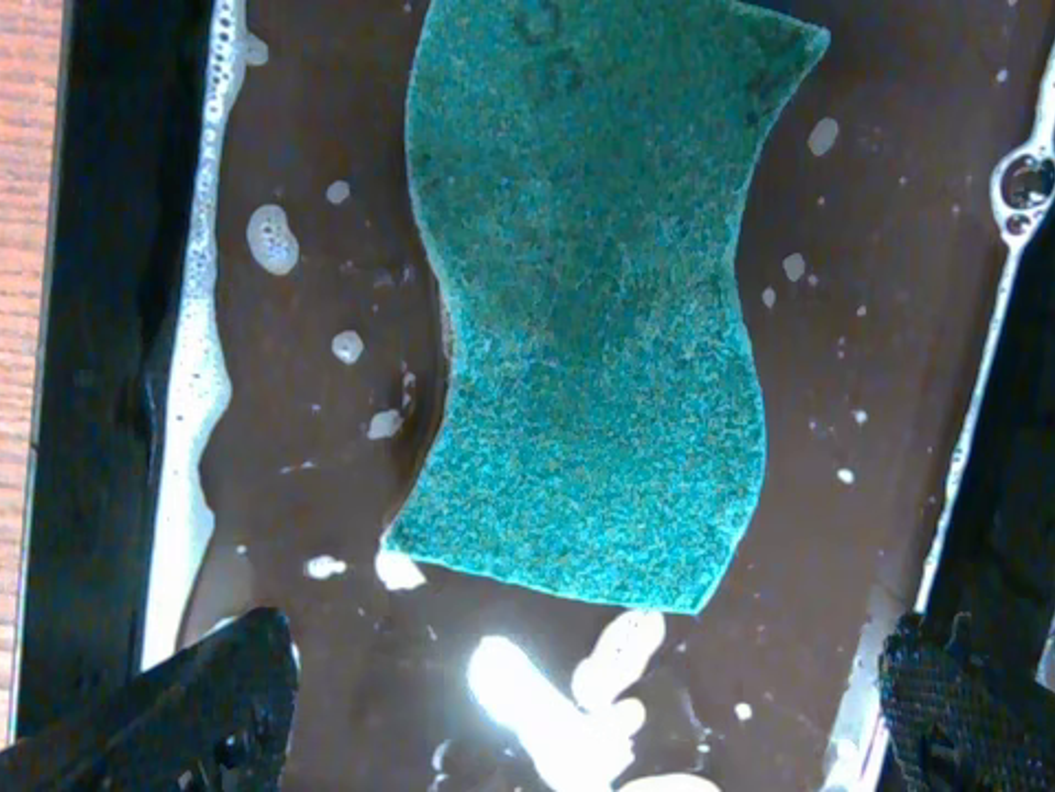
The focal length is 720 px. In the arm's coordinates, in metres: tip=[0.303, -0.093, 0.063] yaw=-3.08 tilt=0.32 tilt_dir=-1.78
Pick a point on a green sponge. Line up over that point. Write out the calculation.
Green sponge: at (596, 106)
Where the gripper would land: (558, 503)
Offset right in the image ≈ 0.008 m
Offset up in the image ≈ 0.086 m
Image right, in the arm's axes = (cos(yaw), sin(yaw)) = (cos(-3.08), sin(-3.08)) = (-0.998, -0.062)
Image up, in the arm's axes = (-sin(yaw), cos(yaw)) = (0.062, -0.998)
Move = offset right * image right + offset up * image up = 0.008 * (-0.998, -0.062) + 0.086 * (0.062, -0.998) = (-0.003, -0.086) m
Goal = tip + move = (0.303, -0.093) + (-0.003, -0.086) = (0.300, -0.179) m
Length of the move = sqrt((-0.003)^2 + (-0.086)^2) = 0.086 m
Lined up before moving (within 0.02 m)? 0.086 >= 0.02, so no
